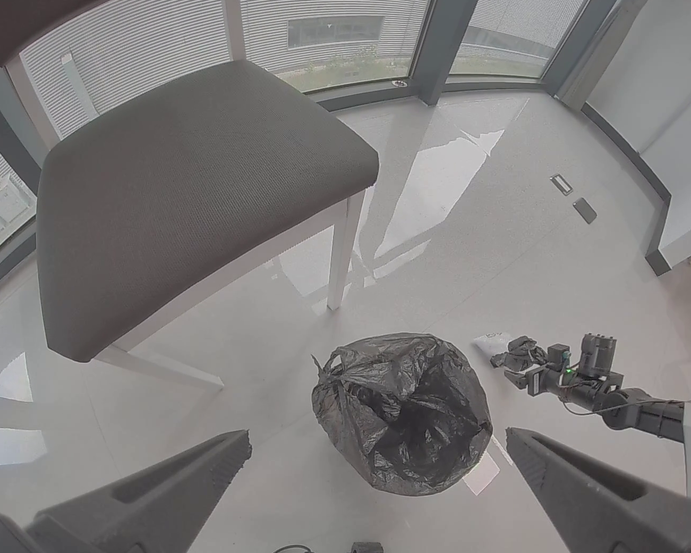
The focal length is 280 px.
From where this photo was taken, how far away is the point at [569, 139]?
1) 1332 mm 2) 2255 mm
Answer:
1) 1332 mm
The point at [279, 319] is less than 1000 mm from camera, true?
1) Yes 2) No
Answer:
1) Yes
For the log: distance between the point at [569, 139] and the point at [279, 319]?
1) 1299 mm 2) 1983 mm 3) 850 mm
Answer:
2) 1983 mm
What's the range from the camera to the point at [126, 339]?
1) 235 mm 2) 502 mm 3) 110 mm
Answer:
1) 235 mm
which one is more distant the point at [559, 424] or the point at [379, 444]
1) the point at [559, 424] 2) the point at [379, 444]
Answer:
1) the point at [559, 424]
